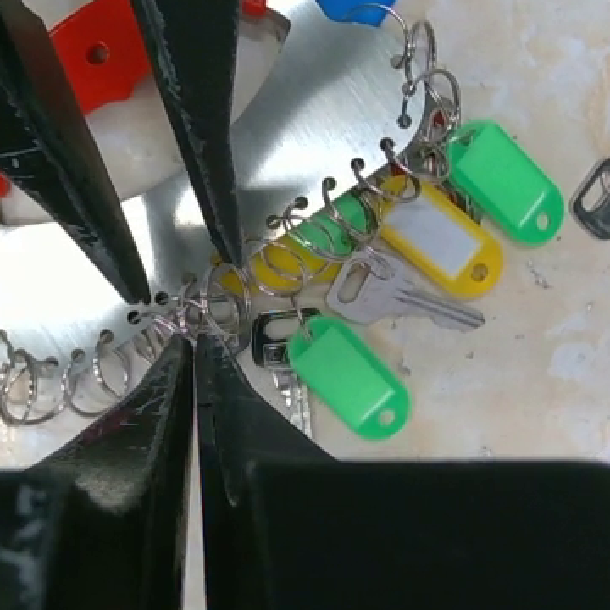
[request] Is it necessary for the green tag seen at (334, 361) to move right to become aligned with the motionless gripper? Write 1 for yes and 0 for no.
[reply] 0
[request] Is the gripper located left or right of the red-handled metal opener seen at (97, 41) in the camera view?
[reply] right
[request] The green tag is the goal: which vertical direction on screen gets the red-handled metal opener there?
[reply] down
